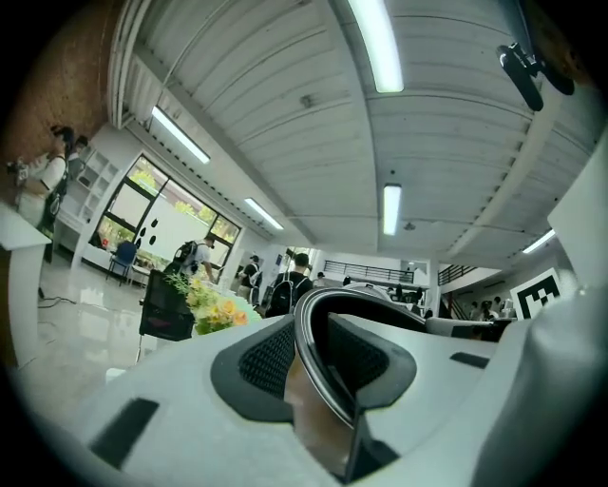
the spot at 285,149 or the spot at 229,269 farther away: The spot at 229,269.
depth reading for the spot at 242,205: 3.8m.
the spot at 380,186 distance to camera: 1.9m.
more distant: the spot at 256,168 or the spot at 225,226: The spot at 225,226.
